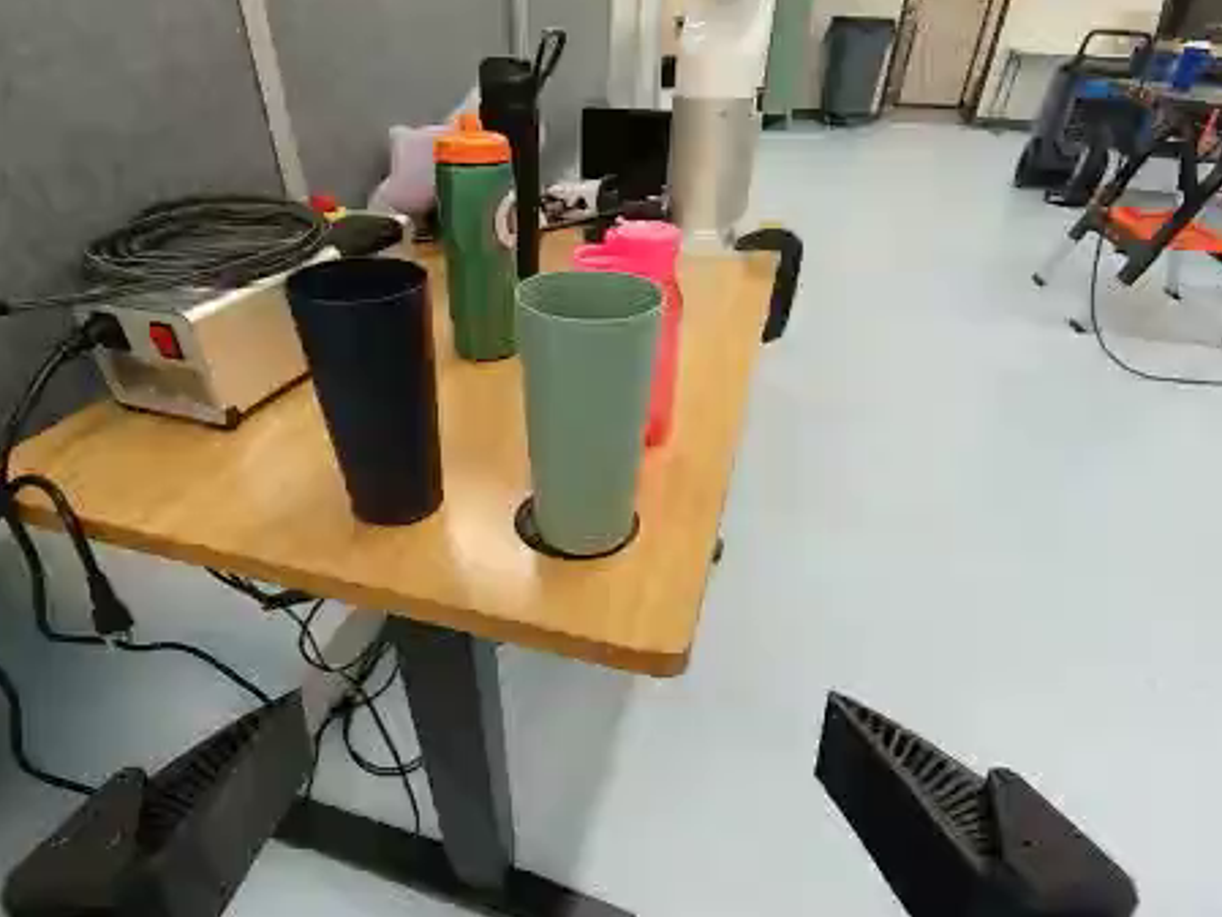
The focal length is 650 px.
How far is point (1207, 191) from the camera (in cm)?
231.0
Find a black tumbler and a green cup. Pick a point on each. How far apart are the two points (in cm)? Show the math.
Black tumbler: at (363, 314), depth ≈ 37.2 cm
Green cup: at (586, 327), depth ≈ 34.1 cm
Gap in the image plane ≈ 12.8 cm
Depth gap = 37.2 - 34.1 = 3.1 cm
Distance = √(gap in the image plane² + depth gap²) = √(12.8² + 3.1²) = 13.2 cm
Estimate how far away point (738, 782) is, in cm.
108.4
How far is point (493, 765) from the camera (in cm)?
68.9
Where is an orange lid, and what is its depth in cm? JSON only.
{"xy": [466, 145], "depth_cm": 57.8}
